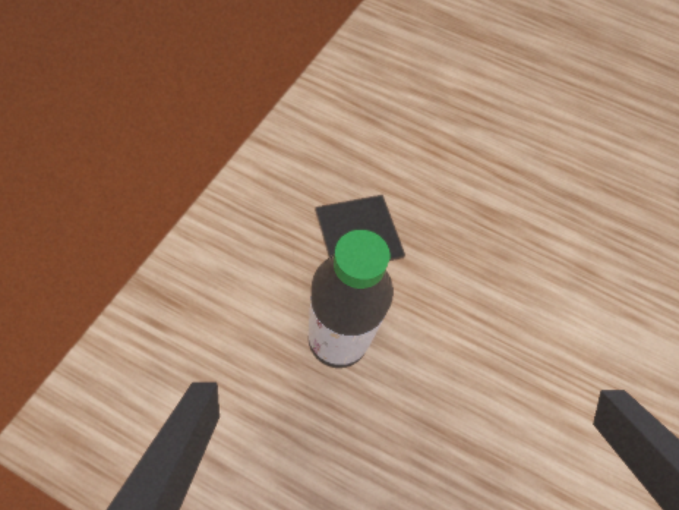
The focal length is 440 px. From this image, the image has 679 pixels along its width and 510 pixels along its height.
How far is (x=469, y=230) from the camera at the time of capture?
0.442 m

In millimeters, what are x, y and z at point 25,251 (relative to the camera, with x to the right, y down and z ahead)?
(-912, -10, 1293)

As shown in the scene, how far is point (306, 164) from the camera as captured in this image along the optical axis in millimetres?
463

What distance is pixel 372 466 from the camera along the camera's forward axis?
1.107ft

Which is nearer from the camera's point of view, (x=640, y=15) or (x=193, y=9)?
(x=640, y=15)

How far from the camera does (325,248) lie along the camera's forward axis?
42.0 cm

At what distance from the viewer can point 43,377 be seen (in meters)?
1.142

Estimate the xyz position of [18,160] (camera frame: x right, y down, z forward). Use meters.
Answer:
(-1.028, -0.302, 1.430)

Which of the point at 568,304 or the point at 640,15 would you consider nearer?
the point at 568,304

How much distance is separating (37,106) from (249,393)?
1644mm

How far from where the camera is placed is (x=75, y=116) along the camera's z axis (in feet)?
5.012

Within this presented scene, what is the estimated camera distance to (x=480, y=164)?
19.00 inches

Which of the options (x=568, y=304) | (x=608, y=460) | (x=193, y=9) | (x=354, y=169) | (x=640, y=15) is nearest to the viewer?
(x=608, y=460)

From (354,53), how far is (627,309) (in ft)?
1.369

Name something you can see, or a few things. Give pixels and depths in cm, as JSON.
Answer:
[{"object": "tile", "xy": [359, 217], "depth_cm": 43.1}, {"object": "bottle", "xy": [350, 299], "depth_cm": 25.3}]

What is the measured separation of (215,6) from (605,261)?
1911 mm

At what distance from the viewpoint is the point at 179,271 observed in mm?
397

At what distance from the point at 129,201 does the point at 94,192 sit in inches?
4.51
